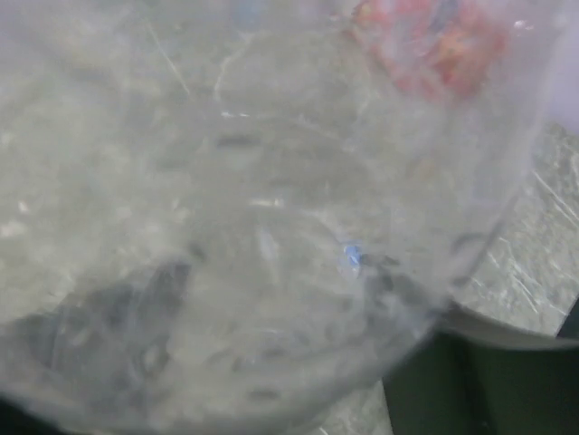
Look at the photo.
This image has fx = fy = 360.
Depth of the point at [41, 346] from the viewer? Report lengths in centimeters. Number only.
Answer: 25.9
Distance of the point at [296, 122] from the lens? Report lengths in centimeters. Number only.
Answer: 41.4
Looking from the camera, how much further away is the point at [34, 41] than the point at [355, 404]? Report lengths in centimeters. Number only.
Answer: 13.8
Would the point at [398, 225] be farther from the viewpoint than the point at [500, 87]? Answer yes or no.
Answer: no
Give me the range from the camera to the point at [197, 330]. Report lengths in centimeters. Number only.
Answer: 27.8
Calculate the distance from the point at [41, 346] to the point at [355, 404]. Report lengths in centimeters. Number only.
Answer: 24.5
